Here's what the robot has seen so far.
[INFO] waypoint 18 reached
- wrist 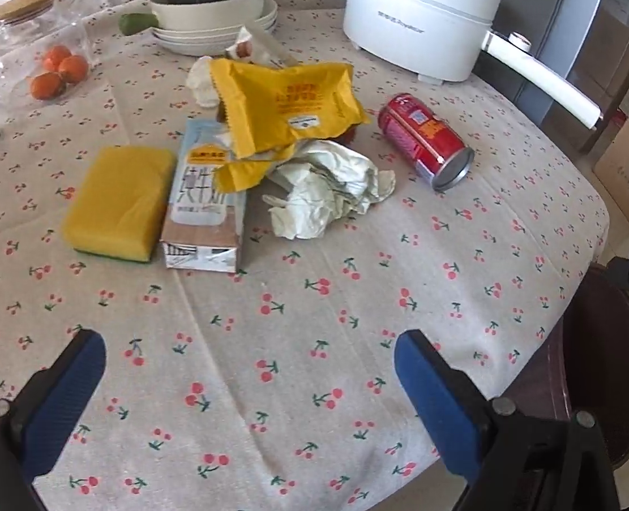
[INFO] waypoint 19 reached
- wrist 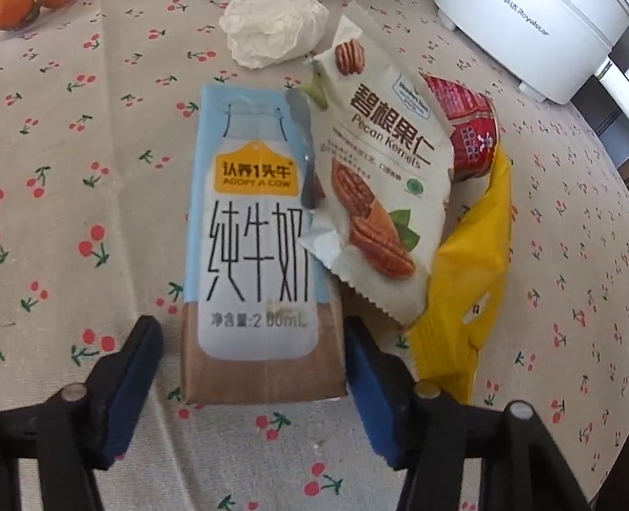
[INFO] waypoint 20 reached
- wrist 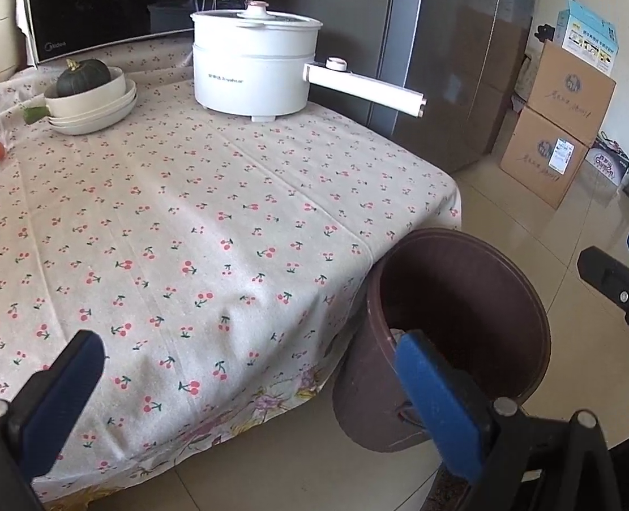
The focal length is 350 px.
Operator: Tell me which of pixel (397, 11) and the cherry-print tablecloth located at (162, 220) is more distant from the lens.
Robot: Probably pixel (397, 11).
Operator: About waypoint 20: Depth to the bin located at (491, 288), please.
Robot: I'd estimate 47.1 centimeters.
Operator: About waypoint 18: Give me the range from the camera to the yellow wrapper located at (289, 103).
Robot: Depth: 23.7 centimeters.
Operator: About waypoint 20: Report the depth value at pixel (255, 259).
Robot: The camera is 32.5 centimeters from pixel (255, 259).
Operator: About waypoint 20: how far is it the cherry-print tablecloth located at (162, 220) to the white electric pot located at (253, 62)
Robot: They're about 30.2 centimeters apart.
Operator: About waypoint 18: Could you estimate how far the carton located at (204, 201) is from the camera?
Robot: Depth: 20.7 centimeters.
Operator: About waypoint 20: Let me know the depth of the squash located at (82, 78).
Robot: 41.6 centimeters.
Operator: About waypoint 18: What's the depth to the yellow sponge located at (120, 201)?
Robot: 20.2 centimeters, roughly.
